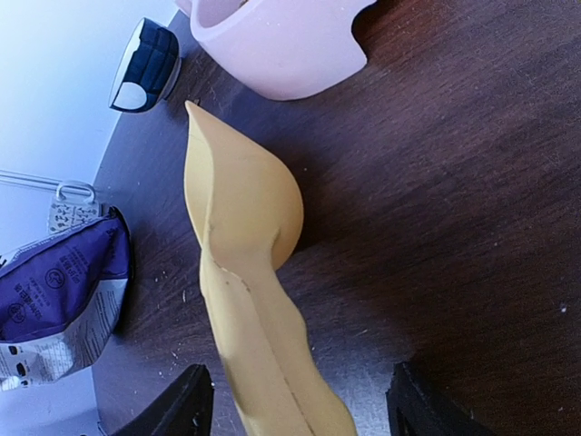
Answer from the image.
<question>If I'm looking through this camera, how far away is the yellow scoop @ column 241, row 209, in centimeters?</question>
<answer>9.7</answer>
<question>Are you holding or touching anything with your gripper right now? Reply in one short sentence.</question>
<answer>No, my gripper's fingers look open and don't seem to be touching anything.</answer>
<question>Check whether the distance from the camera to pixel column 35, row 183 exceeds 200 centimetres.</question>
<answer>no</answer>
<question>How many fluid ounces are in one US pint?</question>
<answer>16 US fluid ounces</answer>
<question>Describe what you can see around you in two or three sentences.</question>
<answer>A pale yellow, scoop-like utensil lies on a dark brown tabletop with wood grain. Around it are part of a light pink item, a dark blue cup-like item with a pale rim, and a purple and white packet. Behind the table is a pale bluish background.</answer>
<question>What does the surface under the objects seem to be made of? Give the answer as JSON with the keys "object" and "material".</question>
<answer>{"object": "tabletop", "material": "dark wood or wood-look laminate"}</answer>
